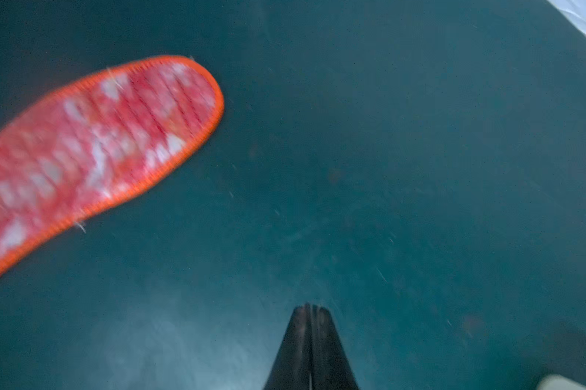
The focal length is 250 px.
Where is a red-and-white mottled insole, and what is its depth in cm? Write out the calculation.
Position in the image: (108, 134)
Endpoints: (33, 104), (100, 211)
Apparent span = sqrt((100 - 33)**2 + (211 - 104)**2) = 126 px
Real span ~ 7.4 cm
Distance from the camera = focal length * real span / apparent span = 250 * 7.4 / 126 = 14.7 cm
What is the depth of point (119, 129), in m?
0.16
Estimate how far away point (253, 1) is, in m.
0.19
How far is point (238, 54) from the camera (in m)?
0.18
